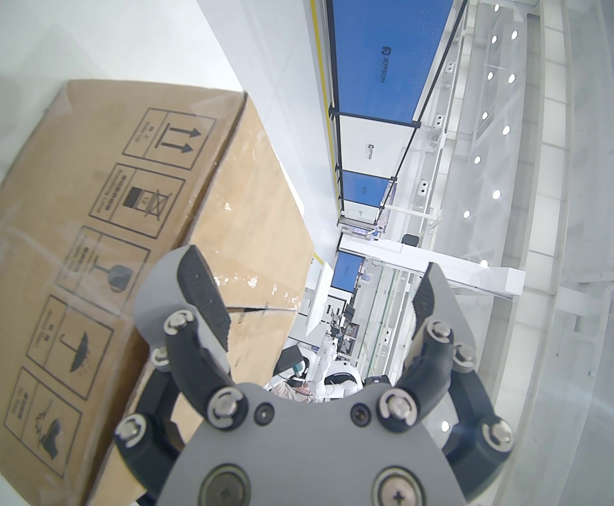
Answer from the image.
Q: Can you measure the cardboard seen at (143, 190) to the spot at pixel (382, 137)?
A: I get 352 centimeters.
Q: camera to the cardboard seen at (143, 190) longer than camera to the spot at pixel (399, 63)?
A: Nope.
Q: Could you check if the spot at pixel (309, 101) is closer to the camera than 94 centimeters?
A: Nope.
